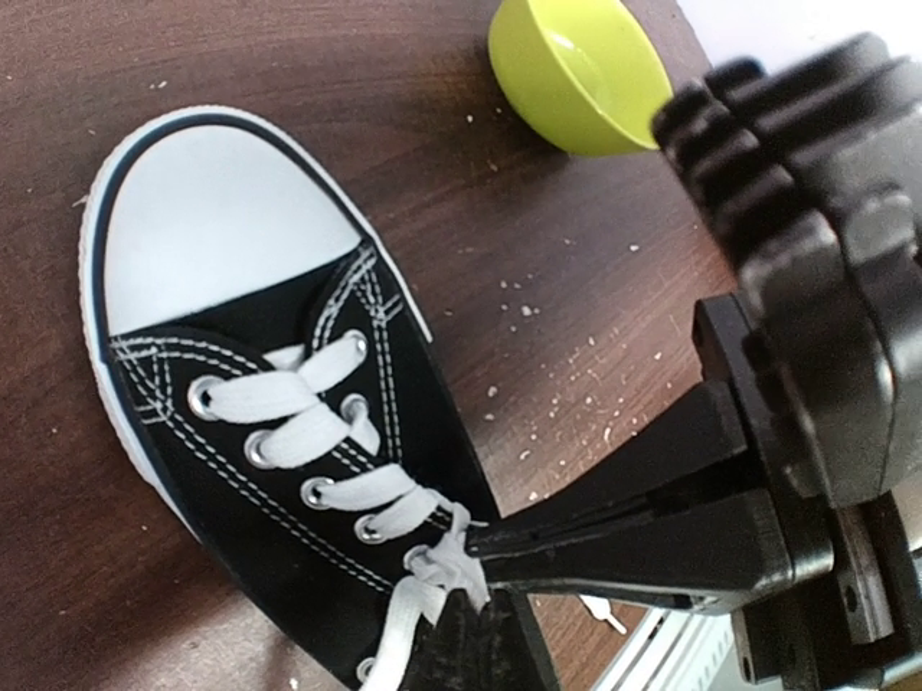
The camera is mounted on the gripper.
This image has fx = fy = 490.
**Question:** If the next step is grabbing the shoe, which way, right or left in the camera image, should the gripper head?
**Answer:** Left.

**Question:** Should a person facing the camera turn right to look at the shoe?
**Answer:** Yes.

